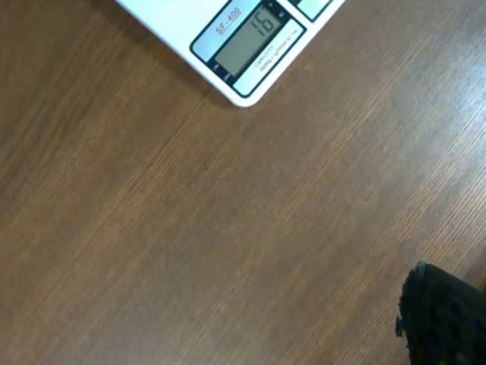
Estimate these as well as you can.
Should the TCP slide left or right to align with the scale at (236, 4)?
=> right
fingertips to the display at (260, 26), forward component along the gripper's pointing direction only, in cm?
=> roughly 25.5 cm
Lateral offset direction of the display at (260, 26) relative to the TCP: left or right?
=> right
how far do the fingers have to go forward to get to the scale at (236, 4)
I need it in cm.
=> roughly 25.9 cm
